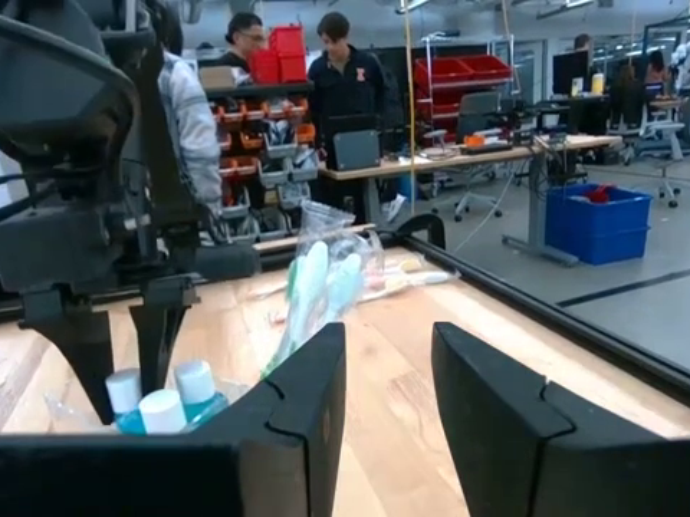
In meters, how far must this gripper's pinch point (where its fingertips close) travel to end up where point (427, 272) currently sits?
0.574

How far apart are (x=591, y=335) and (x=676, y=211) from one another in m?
3.936

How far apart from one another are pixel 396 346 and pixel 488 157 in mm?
2186

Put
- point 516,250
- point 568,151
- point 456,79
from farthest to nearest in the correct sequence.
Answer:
1. point 456,79
2. point 516,250
3. point 568,151

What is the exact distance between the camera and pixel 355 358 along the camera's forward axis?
0.472 m

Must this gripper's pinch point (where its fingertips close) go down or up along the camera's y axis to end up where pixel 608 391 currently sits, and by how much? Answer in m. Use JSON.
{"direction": "down", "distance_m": 0.090}

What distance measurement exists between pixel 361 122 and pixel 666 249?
2.140 metres

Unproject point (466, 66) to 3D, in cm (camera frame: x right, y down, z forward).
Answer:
(116.6, -184.1, 445.1)

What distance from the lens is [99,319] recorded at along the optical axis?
0.956 feet

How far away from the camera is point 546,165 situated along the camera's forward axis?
2.937 m

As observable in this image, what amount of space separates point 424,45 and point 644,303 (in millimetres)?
3292

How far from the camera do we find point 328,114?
2276mm

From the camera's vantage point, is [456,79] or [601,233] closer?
[601,233]

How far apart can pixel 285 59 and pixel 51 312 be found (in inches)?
82.32

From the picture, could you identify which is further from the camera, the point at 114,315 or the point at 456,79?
the point at 456,79

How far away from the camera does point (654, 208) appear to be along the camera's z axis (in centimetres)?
372.5

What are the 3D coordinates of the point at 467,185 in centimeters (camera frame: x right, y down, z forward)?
(125.6, -74.1, 474.7)

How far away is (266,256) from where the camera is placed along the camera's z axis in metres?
0.777

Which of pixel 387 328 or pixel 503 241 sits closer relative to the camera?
pixel 387 328

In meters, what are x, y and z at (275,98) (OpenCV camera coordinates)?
(-0.323, -0.742, 2.150)

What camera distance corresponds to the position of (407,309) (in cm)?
56.6

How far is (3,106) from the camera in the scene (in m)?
0.187

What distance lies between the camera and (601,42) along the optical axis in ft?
15.465

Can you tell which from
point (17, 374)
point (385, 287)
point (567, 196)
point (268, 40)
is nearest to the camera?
point (17, 374)

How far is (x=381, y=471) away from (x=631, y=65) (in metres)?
5.063

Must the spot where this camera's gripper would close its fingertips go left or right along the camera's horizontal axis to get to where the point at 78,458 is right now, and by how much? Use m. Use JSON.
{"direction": "left", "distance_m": 0.031}

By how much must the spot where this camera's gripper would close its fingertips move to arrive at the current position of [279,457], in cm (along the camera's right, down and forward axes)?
(-1.7, 0.1, -6.3)
